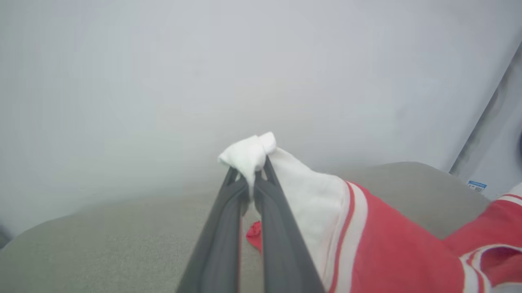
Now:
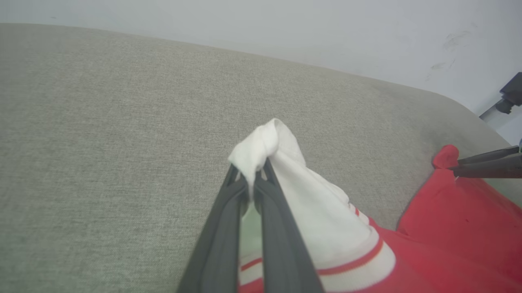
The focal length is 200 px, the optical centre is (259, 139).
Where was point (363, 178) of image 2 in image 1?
out of view
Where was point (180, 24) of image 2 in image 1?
[180, 172]
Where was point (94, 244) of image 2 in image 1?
out of view
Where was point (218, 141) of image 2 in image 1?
out of view
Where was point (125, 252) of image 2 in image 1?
out of view
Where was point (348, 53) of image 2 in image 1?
[320, 150]
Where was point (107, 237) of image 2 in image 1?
out of view
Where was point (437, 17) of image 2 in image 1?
[380, 105]
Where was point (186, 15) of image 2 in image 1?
[184, 165]
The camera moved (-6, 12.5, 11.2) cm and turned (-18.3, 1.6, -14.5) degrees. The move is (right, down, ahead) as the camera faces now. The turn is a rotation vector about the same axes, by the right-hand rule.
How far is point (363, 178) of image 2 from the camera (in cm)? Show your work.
Match in image 1: out of view, so can't triangulate
Depth by eye ≈ 21.0 cm
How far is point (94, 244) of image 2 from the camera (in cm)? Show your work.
Match in image 1: out of view, so can't triangulate
Depth by eye ≈ 12.0 cm
